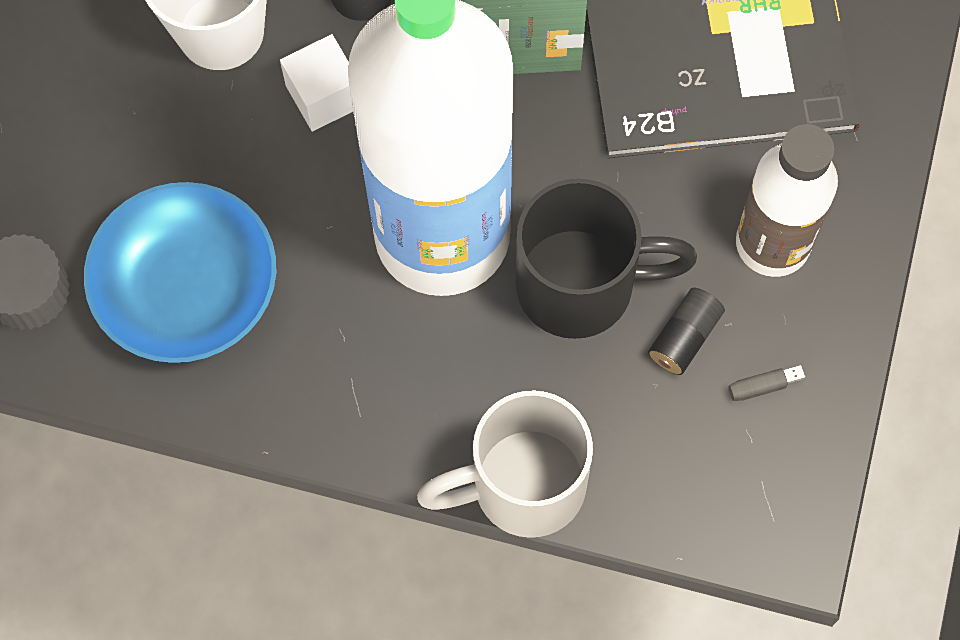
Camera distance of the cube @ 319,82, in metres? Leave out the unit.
1.23
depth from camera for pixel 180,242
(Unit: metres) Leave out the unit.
1.24
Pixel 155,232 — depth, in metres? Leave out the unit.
1.23
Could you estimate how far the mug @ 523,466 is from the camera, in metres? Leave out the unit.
1.18
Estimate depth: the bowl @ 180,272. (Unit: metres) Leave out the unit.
1.23
